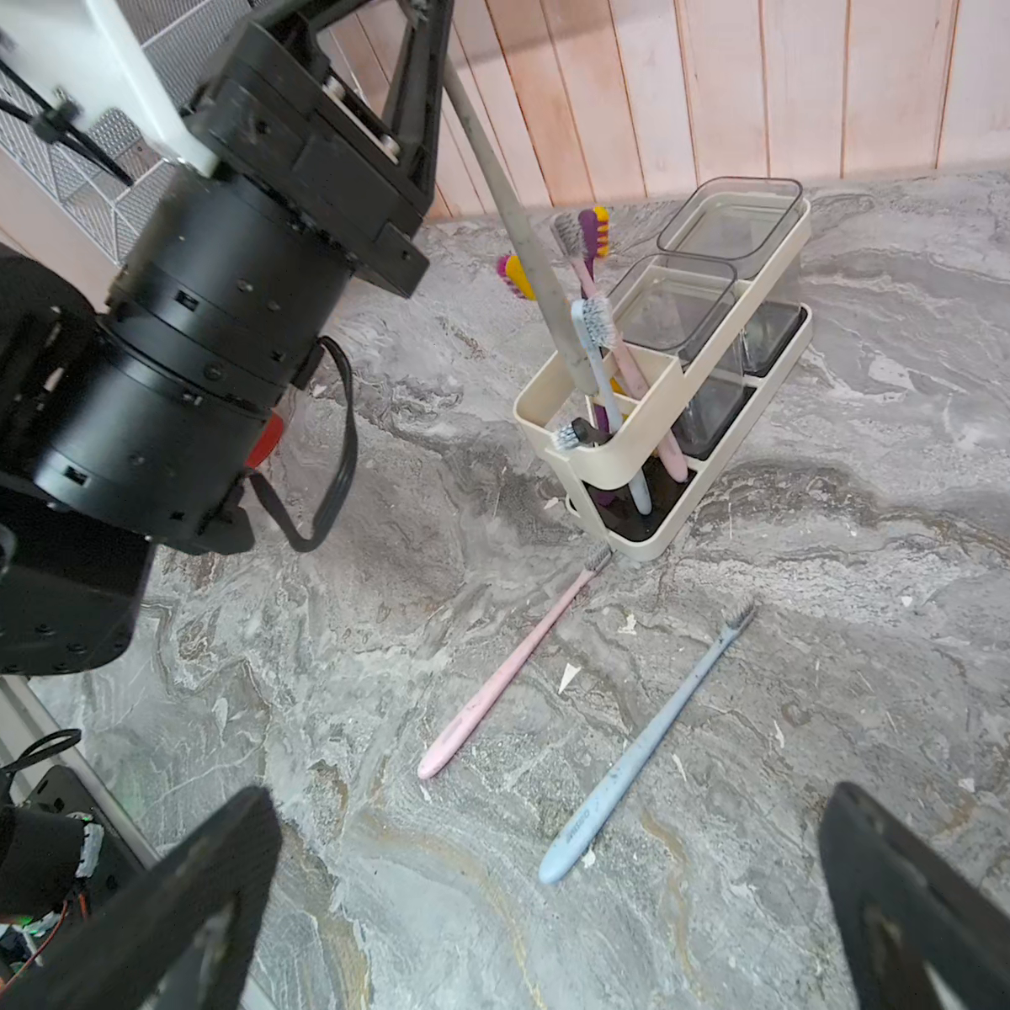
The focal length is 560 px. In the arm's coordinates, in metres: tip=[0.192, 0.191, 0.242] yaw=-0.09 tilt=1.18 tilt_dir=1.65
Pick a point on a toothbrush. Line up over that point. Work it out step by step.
Toothbrush: pixel (610, 790)
Spot straight below the gripper: (747, 931)
Offset right in the picture ≈ -0.060 m
Offset up in the picture ≈ 0.060 m
Picture right, in the arm's axes = (cos(yaw), sin(yaw)) = (cos(-0.09), sin(-0.09)) = (0.996, -0.090)
Picture up, in the arm's axes = (-sin(yaw), cos(yaw)) = (0.090, 0.996)
Move = offset right × picture right + offset up × picture up = -0.060 × (0.996, -0.090) + 0.060 × (0.090, 0.996) = (-0.054, 0.065) m
New position = tip + move = (0.192, 0.191) + (-0.054, 0.065) = (0.138, 0.256) m
Length of the move = √((-0.054)² + 0.065²) = 0.085 m
Already lined up (within 0.02 m)? 0.085 ≥ 0.02, so no
